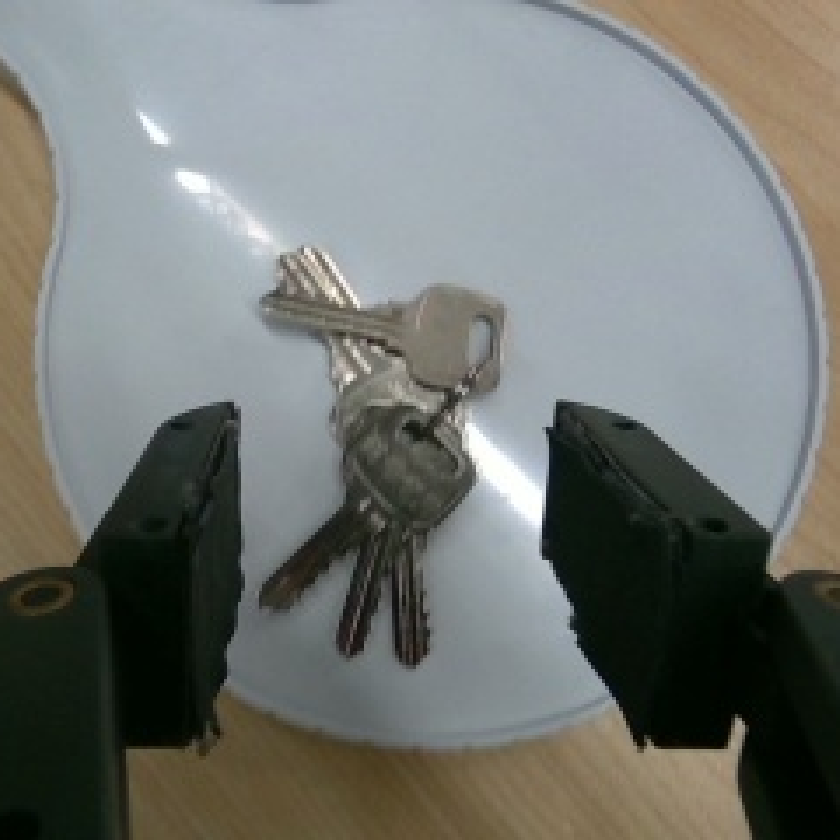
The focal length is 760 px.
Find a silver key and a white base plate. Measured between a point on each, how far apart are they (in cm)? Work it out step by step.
Silver key: at (428, 327), depth ≈ 16.8 cm
White base plate: at (474, 141), depth ≈ 17.4 cm
Gap across the image ≈ 4.5 cm
Depth gap = 17.4 − 16.8 = 0.6 cm
Total distance = √(gap across the image² + depth gap²) = √(4.5² + 0.6²) = 4.5 cm
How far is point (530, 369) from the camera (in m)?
0.167
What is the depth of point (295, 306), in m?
0.168
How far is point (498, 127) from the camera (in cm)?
17.4
